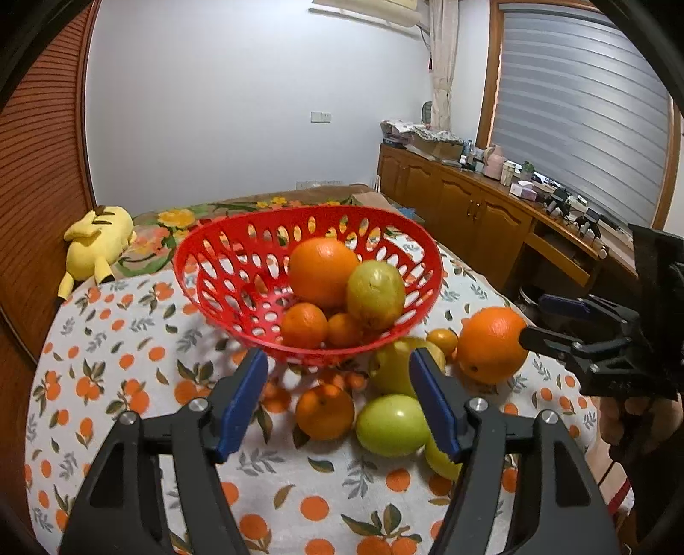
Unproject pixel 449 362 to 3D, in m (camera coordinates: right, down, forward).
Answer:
(0.120, 0.087, 0.263)

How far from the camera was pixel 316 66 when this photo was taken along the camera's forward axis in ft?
4.983

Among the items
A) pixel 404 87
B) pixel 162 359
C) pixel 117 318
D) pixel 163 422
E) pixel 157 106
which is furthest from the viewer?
pixel 404 87

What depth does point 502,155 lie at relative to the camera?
1381 mm

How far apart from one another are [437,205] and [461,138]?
0.731 meters

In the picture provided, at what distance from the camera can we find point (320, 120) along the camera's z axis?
1.837 metres

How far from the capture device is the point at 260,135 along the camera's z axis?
5.695ft

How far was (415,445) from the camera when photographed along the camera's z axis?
15.7 centimetres

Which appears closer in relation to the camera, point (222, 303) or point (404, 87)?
point (222, 303)

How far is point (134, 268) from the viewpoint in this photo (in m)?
0.701

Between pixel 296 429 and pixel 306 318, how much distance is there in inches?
3.96

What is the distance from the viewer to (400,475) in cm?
16.4

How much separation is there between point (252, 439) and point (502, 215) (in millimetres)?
1520

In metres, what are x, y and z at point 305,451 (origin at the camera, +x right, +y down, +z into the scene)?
(-0.027, 0.133, 0.177)

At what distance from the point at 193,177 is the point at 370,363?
2.094 m

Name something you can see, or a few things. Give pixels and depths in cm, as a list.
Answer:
- smooth green fruit [392,425]: 15.9 cm
- mandarin [325,412]: 17.3 cm

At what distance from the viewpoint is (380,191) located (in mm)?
2326

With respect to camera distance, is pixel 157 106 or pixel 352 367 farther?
pixel 157 106
